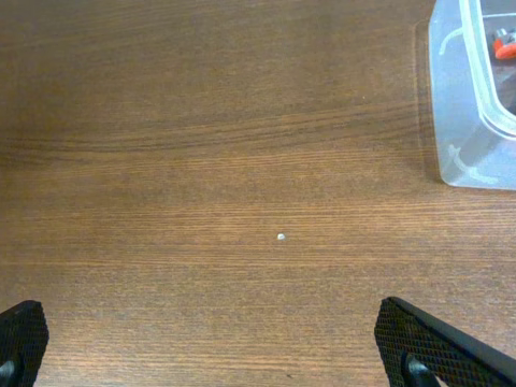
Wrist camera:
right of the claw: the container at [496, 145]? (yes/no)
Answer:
yes
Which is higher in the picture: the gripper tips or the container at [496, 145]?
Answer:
the container at [496, 145]
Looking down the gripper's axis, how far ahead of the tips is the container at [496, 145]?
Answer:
10.8 cm
